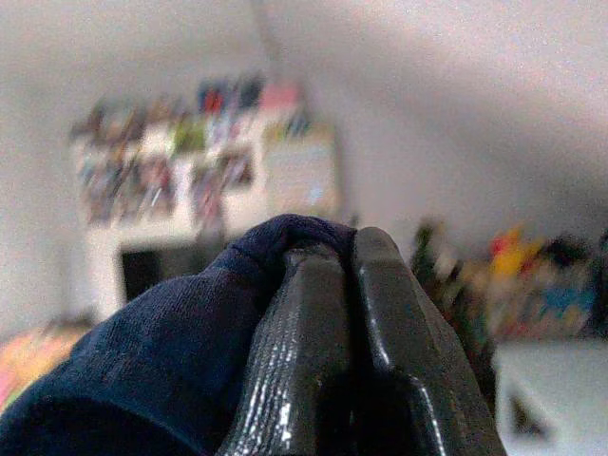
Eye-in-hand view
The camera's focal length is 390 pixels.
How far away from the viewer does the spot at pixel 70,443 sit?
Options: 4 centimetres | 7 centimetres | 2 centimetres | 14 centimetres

7 centimetres

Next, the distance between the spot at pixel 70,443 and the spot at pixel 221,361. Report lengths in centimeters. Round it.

3 centimetres.

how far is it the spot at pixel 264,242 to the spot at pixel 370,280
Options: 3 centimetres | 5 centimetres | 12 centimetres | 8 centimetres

3 centimetres

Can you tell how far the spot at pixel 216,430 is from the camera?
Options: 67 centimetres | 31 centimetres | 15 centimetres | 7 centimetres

7 centimetres

